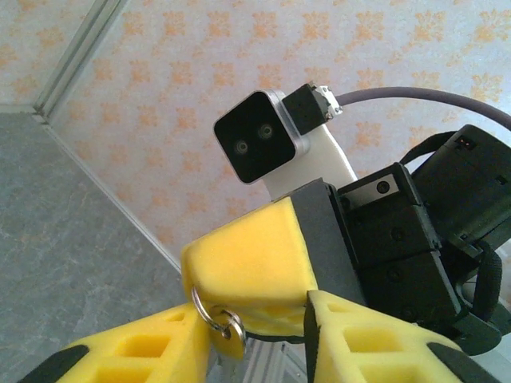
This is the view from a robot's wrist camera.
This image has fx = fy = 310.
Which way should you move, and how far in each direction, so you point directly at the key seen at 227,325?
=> 0.8 centimeters left, 0.4 centimeters down
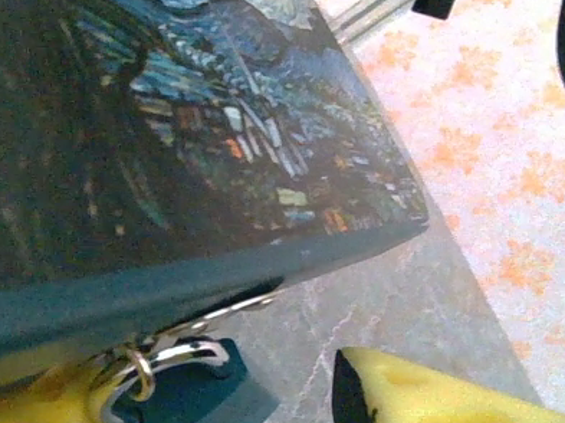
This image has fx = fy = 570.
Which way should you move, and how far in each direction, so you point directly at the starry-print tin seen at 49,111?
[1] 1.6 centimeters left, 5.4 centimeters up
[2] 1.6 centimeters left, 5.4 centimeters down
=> [1]
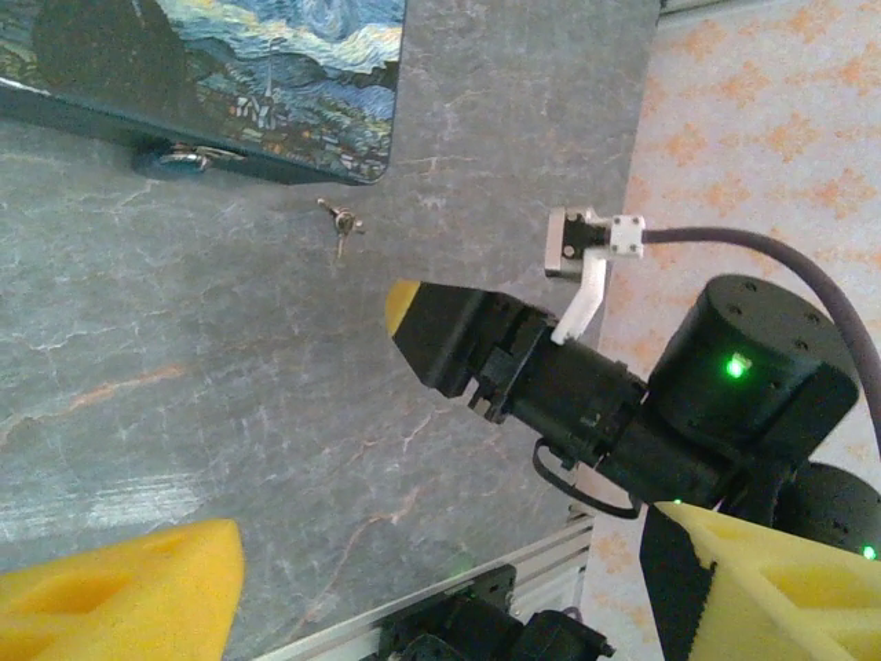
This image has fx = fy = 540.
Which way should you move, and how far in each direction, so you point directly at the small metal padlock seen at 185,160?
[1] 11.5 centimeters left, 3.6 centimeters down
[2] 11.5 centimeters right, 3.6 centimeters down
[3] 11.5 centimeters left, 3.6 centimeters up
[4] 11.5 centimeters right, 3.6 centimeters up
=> [3]
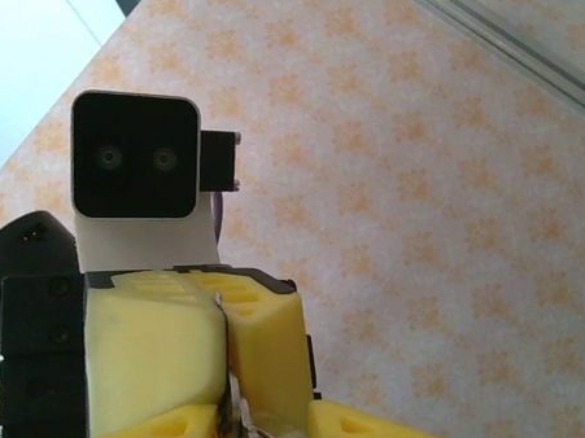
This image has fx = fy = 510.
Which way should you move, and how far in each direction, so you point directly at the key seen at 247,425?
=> 0.3 centimeters left, 0.3 centimeters down
